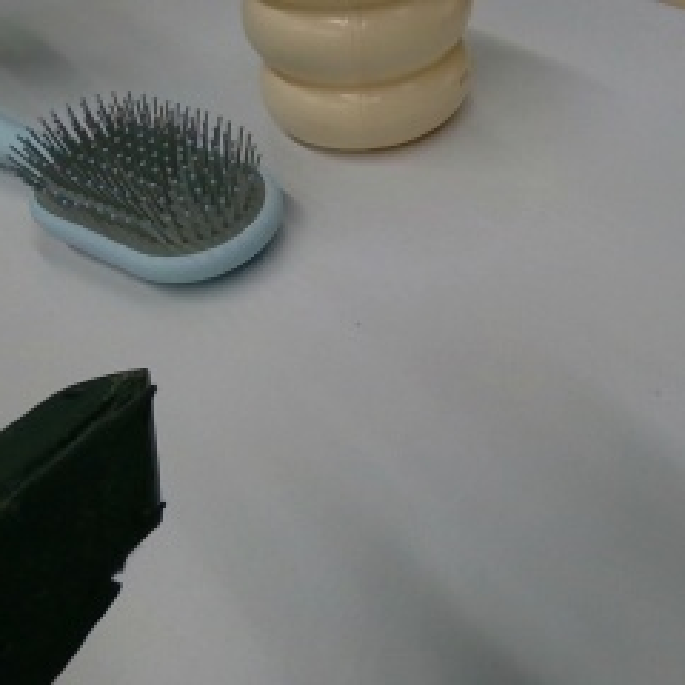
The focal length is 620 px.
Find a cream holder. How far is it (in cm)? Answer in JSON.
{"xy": [363, 72], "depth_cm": 25.7}
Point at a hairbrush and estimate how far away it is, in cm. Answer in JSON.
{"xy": [158, 198], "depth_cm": 23.5}
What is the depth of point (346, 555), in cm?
17.2
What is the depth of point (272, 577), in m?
0.170
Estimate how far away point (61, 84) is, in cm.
36.4
